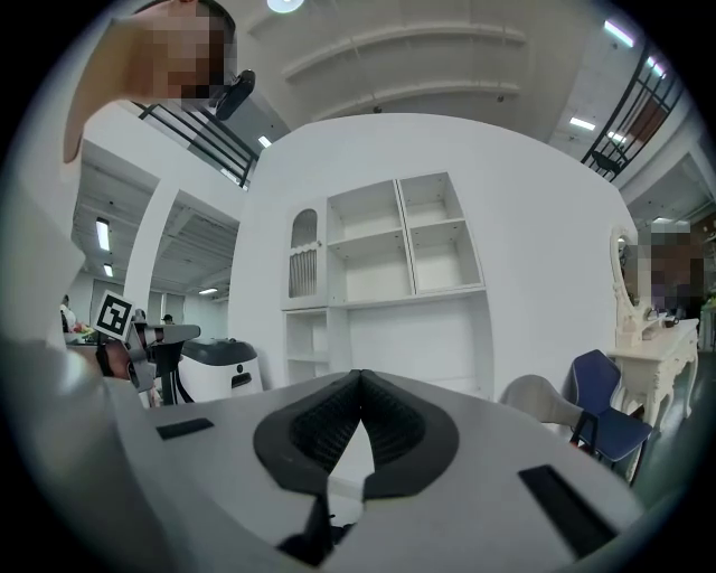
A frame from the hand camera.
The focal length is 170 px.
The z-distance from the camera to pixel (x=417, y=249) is 37.2 in.
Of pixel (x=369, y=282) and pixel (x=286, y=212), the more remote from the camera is pixel (x=286, y=212).
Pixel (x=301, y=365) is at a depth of 36.0 in.
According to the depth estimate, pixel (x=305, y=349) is 39.1 in from the camera.
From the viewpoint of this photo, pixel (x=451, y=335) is 31.9 in away.
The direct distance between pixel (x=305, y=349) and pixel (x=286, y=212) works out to 46.6 in.
